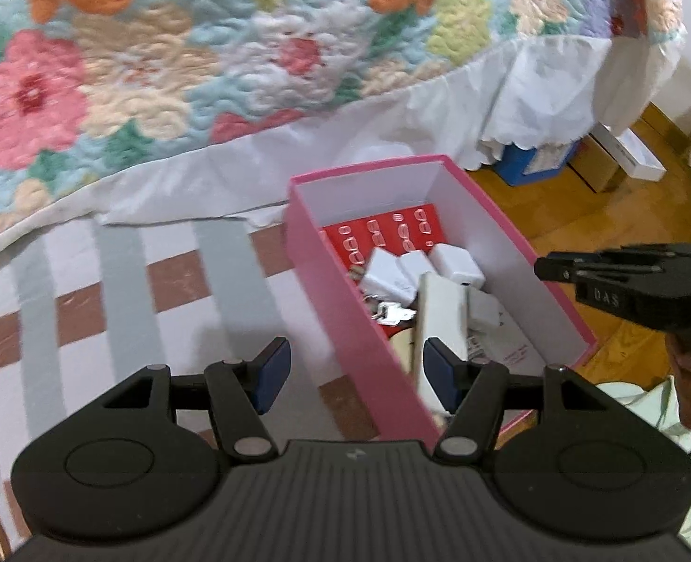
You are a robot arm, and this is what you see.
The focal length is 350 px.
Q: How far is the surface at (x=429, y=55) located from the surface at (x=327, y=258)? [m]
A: Straight line: 0.281m.
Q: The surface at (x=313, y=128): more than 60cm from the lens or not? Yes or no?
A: no
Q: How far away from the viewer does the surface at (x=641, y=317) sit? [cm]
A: Depth: 13.6cm.
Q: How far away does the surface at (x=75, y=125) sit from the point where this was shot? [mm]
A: Somewhere near 260mm.
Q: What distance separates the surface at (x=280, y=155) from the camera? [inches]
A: Maybe 15.0in.
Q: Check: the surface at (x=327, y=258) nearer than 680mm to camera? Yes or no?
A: yes
